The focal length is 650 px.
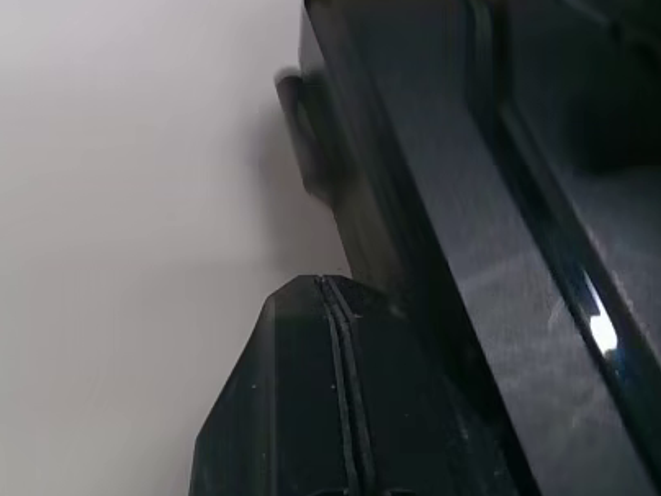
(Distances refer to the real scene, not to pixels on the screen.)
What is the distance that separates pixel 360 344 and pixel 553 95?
5.9 cm

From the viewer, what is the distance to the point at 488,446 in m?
0.064

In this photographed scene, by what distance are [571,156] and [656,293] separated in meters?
0.024

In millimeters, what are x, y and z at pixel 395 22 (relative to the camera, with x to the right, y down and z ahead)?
(11, -39, 113)

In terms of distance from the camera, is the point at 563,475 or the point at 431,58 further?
the point at 431,58

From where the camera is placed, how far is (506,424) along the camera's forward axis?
0.249 feet

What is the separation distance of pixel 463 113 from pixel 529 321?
3.6 cm

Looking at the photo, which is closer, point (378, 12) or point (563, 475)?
point (563, 475)

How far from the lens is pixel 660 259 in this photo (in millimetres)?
92

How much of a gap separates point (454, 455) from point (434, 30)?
7.6 cm

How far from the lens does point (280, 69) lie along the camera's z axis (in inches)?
5.49

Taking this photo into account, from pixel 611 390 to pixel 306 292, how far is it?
0.038 metres

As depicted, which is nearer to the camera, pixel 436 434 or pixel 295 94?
pixel 436 434

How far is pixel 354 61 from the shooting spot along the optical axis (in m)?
0.108

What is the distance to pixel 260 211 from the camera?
12.2cm

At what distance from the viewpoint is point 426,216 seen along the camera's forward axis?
92 millimetres

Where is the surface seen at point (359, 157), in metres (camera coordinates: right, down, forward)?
(0.004, -0.014, 0.103)

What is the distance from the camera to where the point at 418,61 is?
108 millimetres

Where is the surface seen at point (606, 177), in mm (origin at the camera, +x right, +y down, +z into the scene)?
(40, -10, 100)

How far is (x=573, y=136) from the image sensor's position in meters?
0.104

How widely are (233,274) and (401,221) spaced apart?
35 mm
